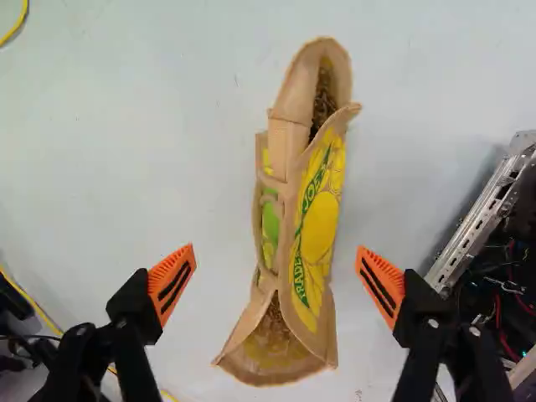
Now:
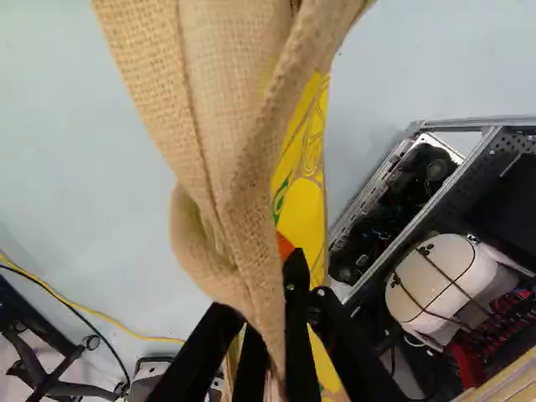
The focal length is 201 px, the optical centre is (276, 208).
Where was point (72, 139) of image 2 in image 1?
[118, 205]
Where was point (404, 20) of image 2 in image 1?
[483, 18]
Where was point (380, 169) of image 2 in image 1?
[484, 197]
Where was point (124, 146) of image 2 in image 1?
[169, 207]
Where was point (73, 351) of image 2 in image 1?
out of view
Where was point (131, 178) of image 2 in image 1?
[177, 239]
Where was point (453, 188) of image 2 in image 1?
out of view
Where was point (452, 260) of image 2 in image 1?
out of view
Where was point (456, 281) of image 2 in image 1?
out of view
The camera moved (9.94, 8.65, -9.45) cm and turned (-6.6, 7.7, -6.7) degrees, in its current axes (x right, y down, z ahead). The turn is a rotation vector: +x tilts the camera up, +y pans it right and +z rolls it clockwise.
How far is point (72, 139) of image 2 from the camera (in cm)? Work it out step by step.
In image 1: (118, 205)
Lens distortion: too large to triangulate
Depth by eye ~ 62.9 cm
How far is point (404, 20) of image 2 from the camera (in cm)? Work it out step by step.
In image 1: (483, 18)
Lens distortion: too large to triangulate
Depth by eye ~ 50.3 cm
